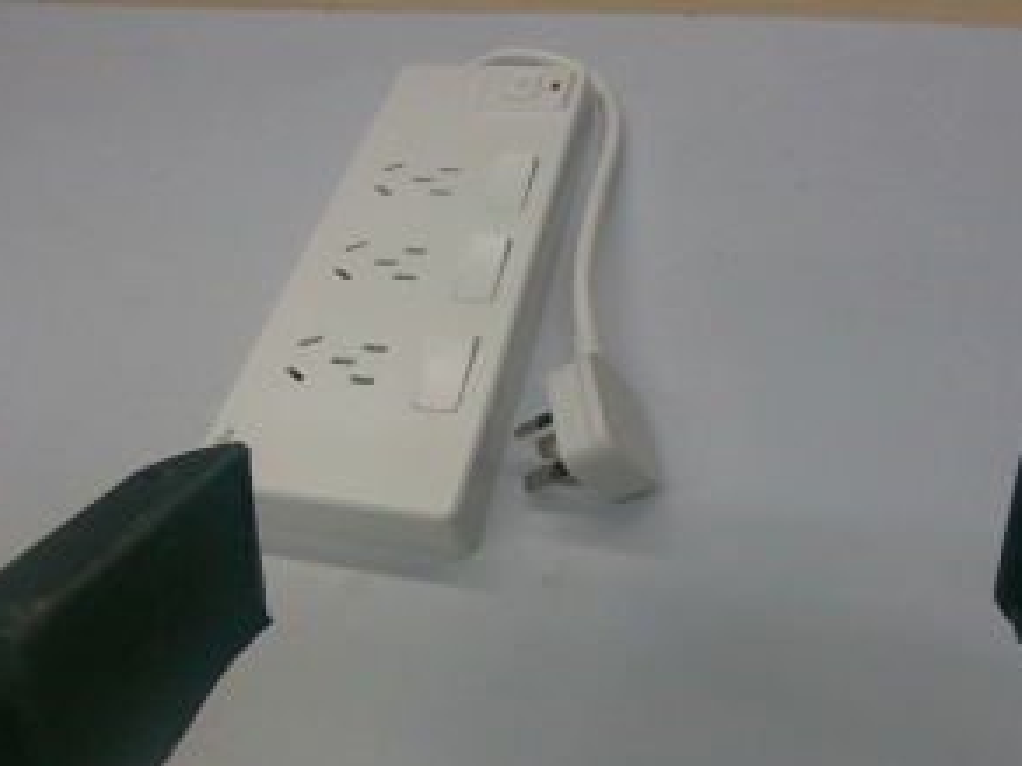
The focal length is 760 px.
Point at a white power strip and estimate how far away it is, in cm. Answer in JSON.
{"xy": [393, 299], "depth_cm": 25.5}
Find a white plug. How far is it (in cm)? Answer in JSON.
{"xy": [596, 449], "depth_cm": 20.4}
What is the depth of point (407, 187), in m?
0.287
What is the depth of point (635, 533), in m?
0.226
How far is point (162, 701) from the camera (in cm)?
7.2
